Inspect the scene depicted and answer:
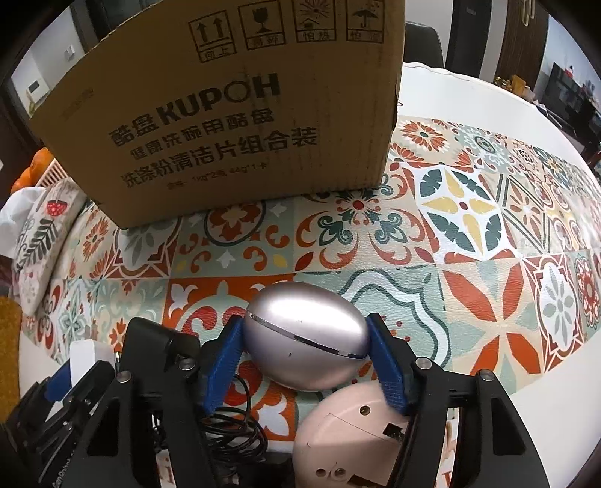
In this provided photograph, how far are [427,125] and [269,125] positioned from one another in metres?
0.204

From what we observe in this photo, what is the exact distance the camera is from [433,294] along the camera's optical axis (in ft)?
0.408

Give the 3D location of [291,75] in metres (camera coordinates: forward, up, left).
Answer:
(0.079, 0.082, 0.006)

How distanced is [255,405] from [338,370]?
5.4cm

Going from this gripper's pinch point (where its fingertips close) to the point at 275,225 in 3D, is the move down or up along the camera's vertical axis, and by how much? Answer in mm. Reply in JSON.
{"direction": "up", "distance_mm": 59}

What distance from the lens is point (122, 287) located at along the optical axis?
0.484 feet

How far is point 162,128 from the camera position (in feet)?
0.304

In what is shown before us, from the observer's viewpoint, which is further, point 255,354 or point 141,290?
point 141,290

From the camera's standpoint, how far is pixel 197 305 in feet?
0.445

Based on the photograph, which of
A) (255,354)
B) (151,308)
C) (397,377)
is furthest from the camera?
(151,308)

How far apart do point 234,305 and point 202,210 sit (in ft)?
0.278

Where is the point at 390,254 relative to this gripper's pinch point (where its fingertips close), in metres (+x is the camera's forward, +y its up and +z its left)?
(0.010, 0.039, -0.054)

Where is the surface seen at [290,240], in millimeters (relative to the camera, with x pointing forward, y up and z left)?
(150, 12, 9)

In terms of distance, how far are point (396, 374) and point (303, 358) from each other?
0.129 feet

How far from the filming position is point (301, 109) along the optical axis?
0.319ft

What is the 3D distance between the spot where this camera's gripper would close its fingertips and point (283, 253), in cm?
4.5

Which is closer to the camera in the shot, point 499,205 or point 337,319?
point 337,319

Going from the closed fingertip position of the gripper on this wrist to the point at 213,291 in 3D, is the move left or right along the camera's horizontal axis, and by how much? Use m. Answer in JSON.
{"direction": "left", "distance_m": 0.059}

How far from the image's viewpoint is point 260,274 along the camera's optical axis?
0.463 feet

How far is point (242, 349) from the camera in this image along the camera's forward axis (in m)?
0.106

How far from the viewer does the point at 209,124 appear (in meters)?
0.098

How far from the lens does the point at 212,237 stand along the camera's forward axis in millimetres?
158

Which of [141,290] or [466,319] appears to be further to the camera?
[141,290]

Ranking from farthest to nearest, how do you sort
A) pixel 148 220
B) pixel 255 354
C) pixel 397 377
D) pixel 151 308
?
pixel 148 220 > pixel 151 308 > pixel 255 354 > pixel 397 377

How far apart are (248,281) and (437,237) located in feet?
0.424

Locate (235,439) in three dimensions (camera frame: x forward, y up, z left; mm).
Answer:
(96, -101, 38)

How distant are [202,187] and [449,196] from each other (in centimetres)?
18.6
